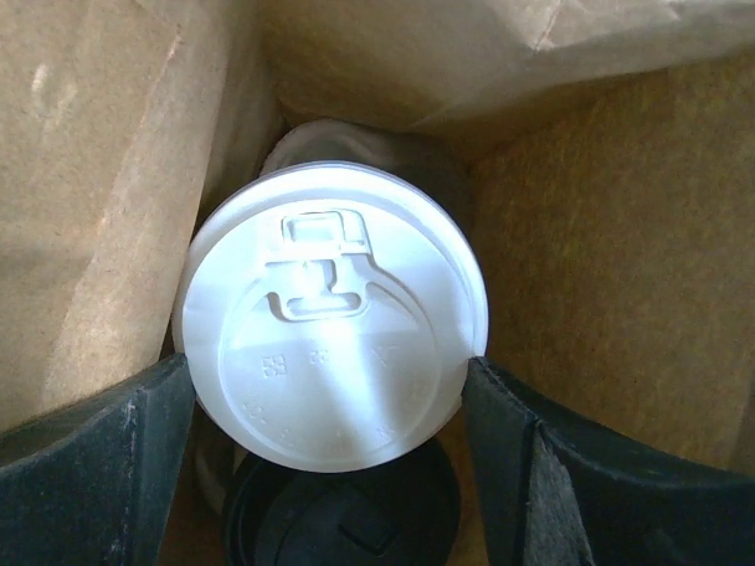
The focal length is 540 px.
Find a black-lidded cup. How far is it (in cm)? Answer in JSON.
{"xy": [343, 533], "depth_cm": 15.5}
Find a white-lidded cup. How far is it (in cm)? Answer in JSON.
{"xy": [330, 329], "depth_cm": 14.2}
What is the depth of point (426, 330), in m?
0.142
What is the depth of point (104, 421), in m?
0.094
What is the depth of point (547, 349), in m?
0.158
